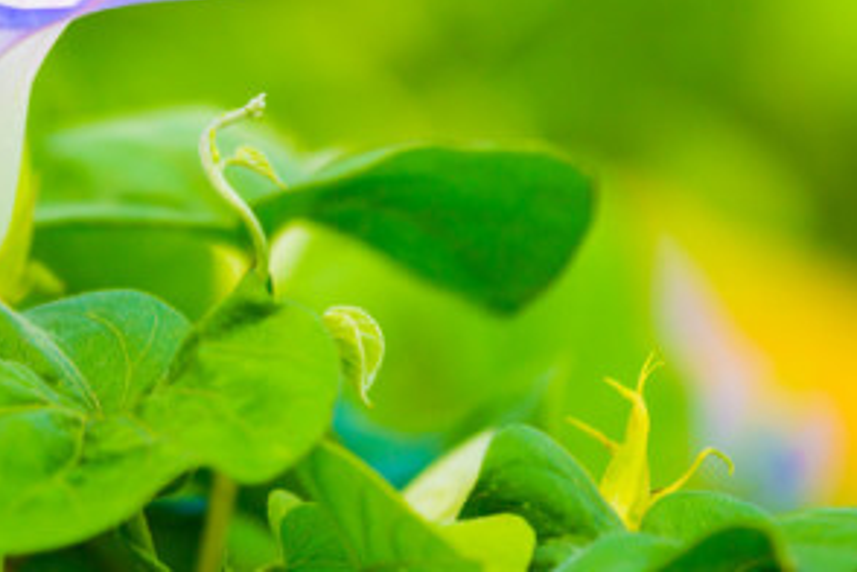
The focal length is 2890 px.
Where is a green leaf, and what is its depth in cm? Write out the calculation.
Location: (453, 217)
Edges: (260, 199), (584, 232)
Size in pixels = sqrt((584 - 260)**2 + (232 - 199)**2) = 326 px
Actual size ~ 3.6 cm
Distance = focal length * actual size / size in pixels = 2890 * 3.6 / 326 = 31.9 cm
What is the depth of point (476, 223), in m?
0.321
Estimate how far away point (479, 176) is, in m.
0.318
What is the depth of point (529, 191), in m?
0.319
